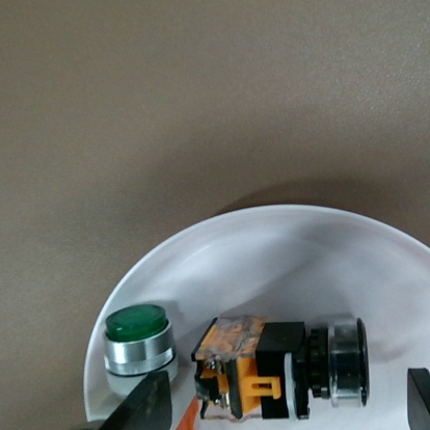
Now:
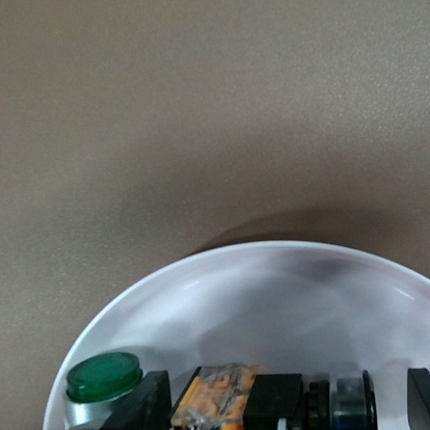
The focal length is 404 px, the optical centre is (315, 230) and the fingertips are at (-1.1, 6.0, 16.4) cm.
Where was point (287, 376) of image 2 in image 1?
[291, 323]
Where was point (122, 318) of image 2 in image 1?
[149, 275]
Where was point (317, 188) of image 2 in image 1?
[318, 160]
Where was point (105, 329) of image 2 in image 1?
[135, 285]
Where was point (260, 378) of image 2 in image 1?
[268, 325]
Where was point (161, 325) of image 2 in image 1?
[183, 281]
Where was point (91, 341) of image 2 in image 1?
[123, 295]
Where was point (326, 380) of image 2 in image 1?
[325, 327]
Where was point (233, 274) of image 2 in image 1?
[245, 236]
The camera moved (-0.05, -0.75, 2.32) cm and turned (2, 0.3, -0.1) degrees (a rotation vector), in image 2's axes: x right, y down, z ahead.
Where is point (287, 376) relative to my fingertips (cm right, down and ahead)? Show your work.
In image 1: (291, 323)
Lens distortion: small
Without the rotation = (291, 323) rotated by (-2, -0.3, 0.1) degrees = (288, 338)
Parallax in y = 338 - 376 = -38 px
Pixels from centre = 338 - 230 = 108 px
Depth = (focal length * move down - pixels from centre * move ahead) / parallax = (404 * (-0.75) - 108 * 2.32) / (-38) = (-303 - 250.56) / (-38) = -553.56 / (-38) = 14.6 cm
Right of the camera = (x - centre x) * depth / focal length = (287 - 315) * 14.6 / 404 = -1.0 cm
Down from the camera = (y - centre y) * depth / focal length = (376 - 230) * 14.6 / 404 = 5.3 cm
Offset = (right, down, depth) - fingertips = (-1.0, 5.3, 14.6) - (-1.1, 6.0, 16.4) = (0.1, -0.7, -1.8) cm
Between the fingers? yes
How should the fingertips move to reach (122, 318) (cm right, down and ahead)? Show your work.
In image 1: (149, 275)
Lens distortion: small
Without the rotation = (149, 275) rotated by (-2, -0.3, 0.1) degrees = (146, 289)
Parallax in y = 289 - 318 = -29 px
Pixels from centre = 289 - 230 = 59 px
Depth = (focal length * move down - pixels from centre * move ahead) / parallax = (404 * (-0.75) - 59 * 2.32) / (-29) = (-303 - 136.88) / (-29) = -439.88 / (-29) = 15.2 cm
Right of the camera = (x - centre x) * depth / focal length = (122 - 315) * 15.2 / 404 = -7.3 cm
Down from the camera = (y - centre y) * depth / focal length = (318 - 230) * 15.2 / 404 = 3.3 cm
Offset = (right, down, depth) - fingertips = (-7.3, 3.3, 15.2) - (-1.1, 6.0, 16.4) = (-6.2, -2.7, -1.2) cm
Between the fingers? no
